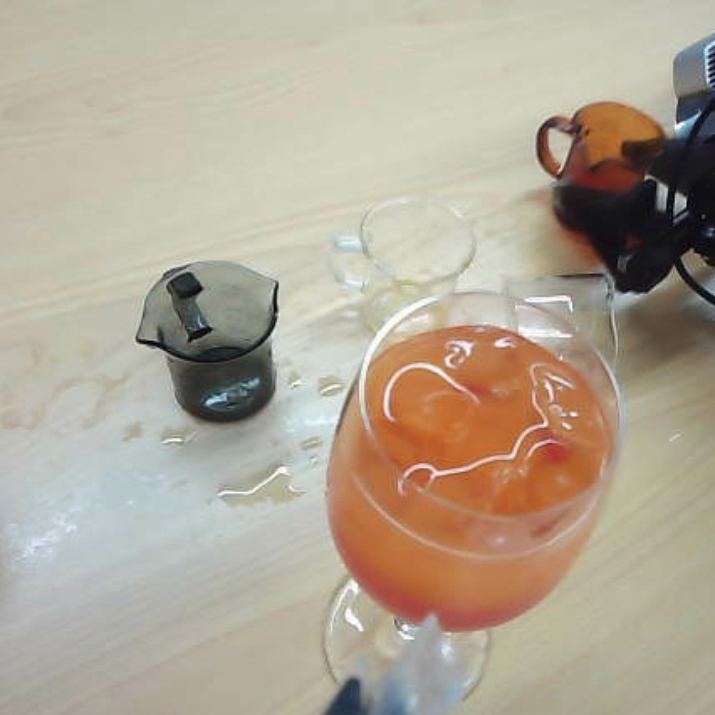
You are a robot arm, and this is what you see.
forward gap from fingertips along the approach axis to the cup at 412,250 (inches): 15.6
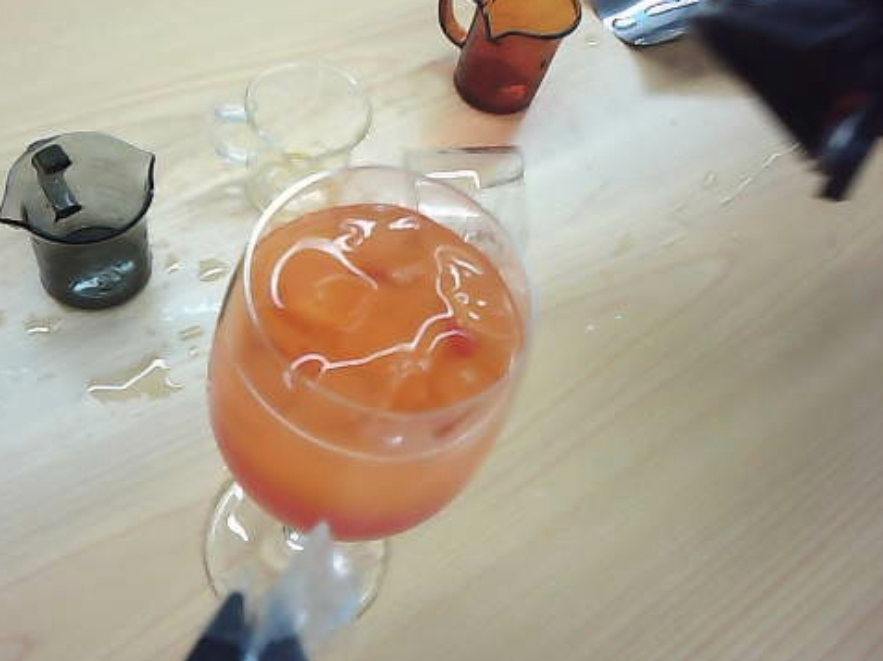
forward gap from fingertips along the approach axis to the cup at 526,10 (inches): 16.8
